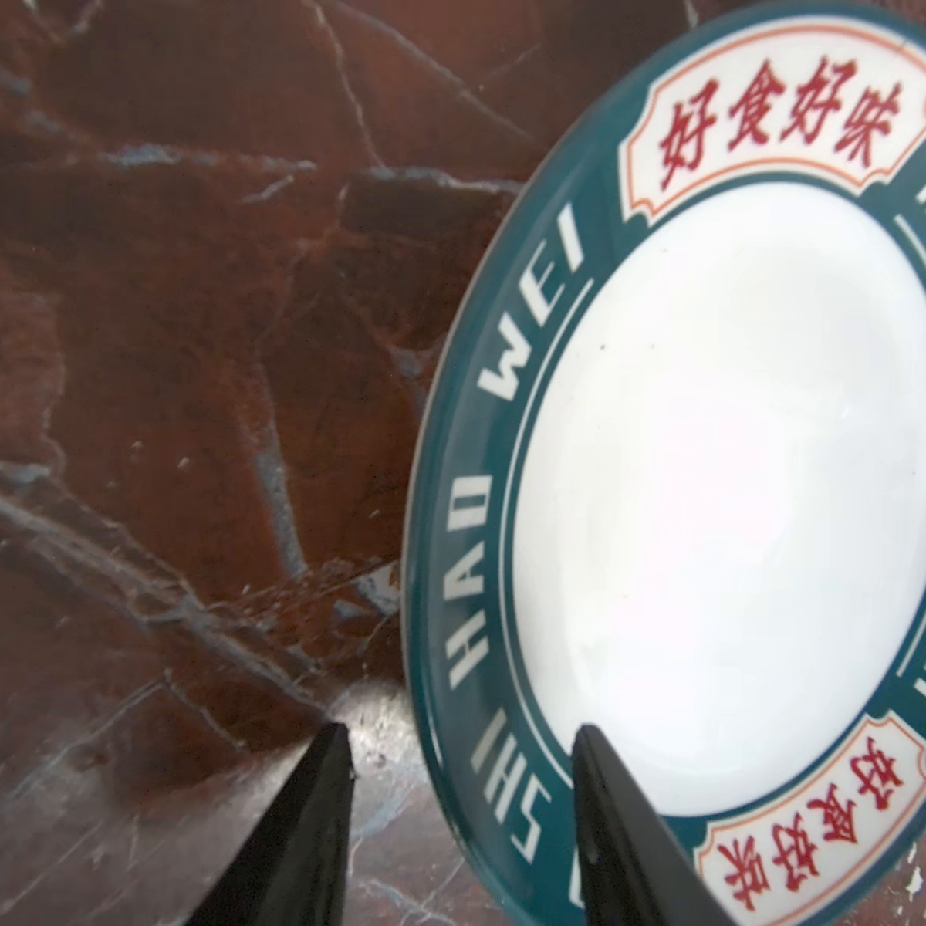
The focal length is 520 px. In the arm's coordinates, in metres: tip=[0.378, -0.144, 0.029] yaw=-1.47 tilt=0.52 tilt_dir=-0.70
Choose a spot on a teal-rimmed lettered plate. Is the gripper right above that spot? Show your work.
Teal-rimmed lettered plate: pixel (742, 457)
Going straight down, the gripper lands at: (465, 761)
Gap right in the picture ≈ 0.074 m
Gap up in the picture ≈ 0.048 m
Picture right, in the arm's axes = (cos(yaw), sin(yaw)) = (cos(-1.47), sin(-1.47)) = (0.101, -0.995)
Picture up, in the arm's axes = (-sin(yaw), cos(yaw)) = (0.995, 0.101)
Move = gap right × picture right + gap up × picture up = 0.074 × (0.101, -0.995) + 0.048 × (0.995, 0.101) = (0.055, -0.069) m
Target = tip + move = (0.378, -0.144) + (0.055, -0.069) = (0.433, -0.213) m
Distance to move = √(0.055² + (-0.069)²) = 0.088 m
Lined up (within 0.02 m)? 0.088 ≥ 0.02, so no
